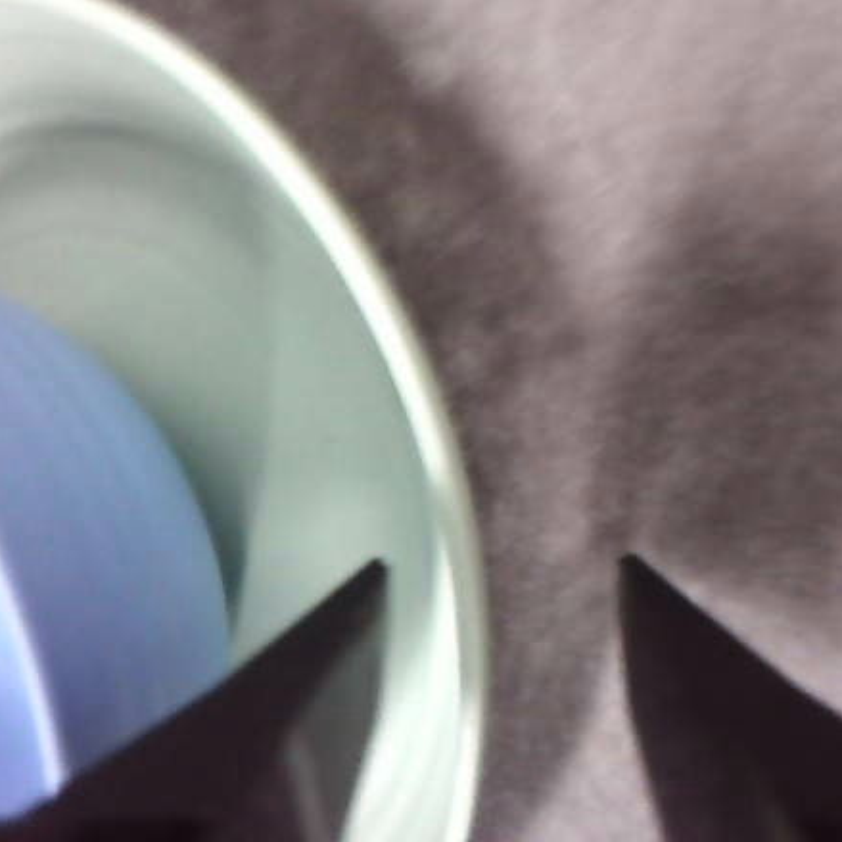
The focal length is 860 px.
Q1. is the bowl @ (50, 612) left of the jaws
Return a boolean.
A1. true

